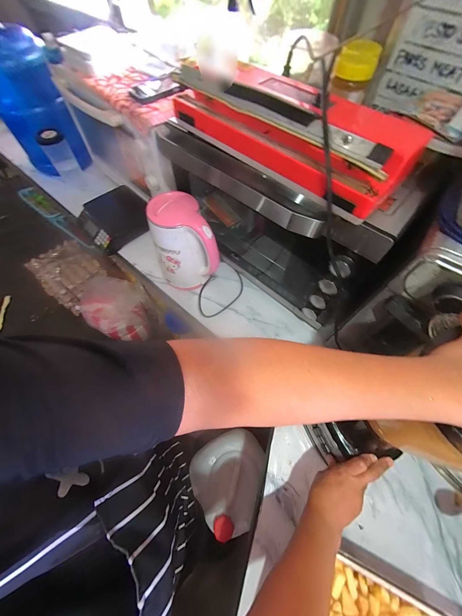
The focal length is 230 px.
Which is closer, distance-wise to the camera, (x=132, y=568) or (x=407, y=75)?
(x=132, y=568)

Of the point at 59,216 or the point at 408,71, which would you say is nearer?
the point at 408,71

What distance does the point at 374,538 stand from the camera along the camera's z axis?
1.473ft

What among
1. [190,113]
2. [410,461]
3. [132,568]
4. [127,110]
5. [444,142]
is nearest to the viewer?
[132,568]

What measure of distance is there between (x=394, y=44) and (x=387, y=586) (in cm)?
95.1

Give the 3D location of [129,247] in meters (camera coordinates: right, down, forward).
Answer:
(-0.358, -0.215, 0.812)

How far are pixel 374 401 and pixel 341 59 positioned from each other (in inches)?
24.40

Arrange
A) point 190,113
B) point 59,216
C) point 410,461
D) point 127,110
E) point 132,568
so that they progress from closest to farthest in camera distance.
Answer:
point 132,568 < point 190,113 < point 410,461 < point 127,110 < point 59,216

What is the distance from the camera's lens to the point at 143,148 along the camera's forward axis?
61.5cm

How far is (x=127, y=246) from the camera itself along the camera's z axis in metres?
0.812

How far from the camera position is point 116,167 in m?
0.865

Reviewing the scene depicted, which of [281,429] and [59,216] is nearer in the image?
[281,429]

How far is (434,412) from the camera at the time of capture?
0.173 meters

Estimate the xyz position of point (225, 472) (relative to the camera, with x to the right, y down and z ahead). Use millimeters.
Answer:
(-17, 558, 781)

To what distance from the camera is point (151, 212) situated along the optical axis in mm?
511

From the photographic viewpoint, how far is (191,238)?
55.2cm

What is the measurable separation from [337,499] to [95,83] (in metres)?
1.097

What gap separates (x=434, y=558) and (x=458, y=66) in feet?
3.053

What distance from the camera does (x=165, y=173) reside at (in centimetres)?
62.6

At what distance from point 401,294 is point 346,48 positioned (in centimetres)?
49.3

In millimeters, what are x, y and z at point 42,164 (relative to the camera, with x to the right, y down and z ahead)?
(-758, -578, 922)

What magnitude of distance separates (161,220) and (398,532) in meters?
0.807

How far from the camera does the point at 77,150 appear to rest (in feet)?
3.068
